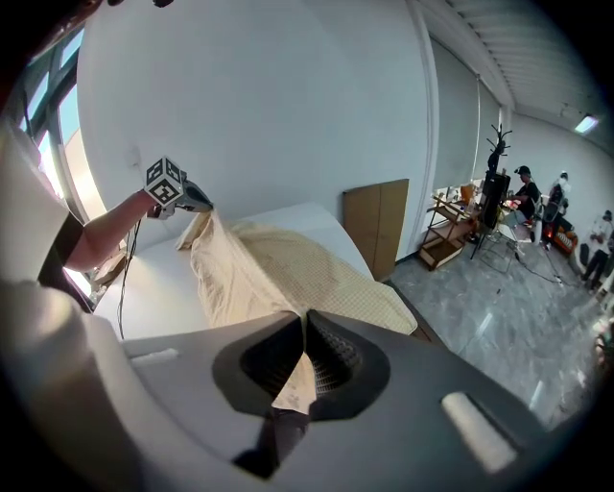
**Question:** Say the depth of the pants seen at [277, 269].
**Answer:** 0.330 meters.

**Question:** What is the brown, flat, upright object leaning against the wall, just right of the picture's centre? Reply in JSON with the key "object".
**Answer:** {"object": "cardboard sheet"}

**Question:** What is the distance between the pants seen at [277, 269] and pixel [295, 138], measured point to point?
**Answer:** 0.644 meters.

**Question:** So which is further, pixel [295, 138] or pixel [205, 208]?
**Answer:** Pixel [295, 138].

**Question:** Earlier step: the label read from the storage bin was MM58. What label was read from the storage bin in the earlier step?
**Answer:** MM58

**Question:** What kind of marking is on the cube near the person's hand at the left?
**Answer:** The cube has black and white square marker patterns on its faces.

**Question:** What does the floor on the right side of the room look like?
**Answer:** The floor is grey, shiny and marbled.

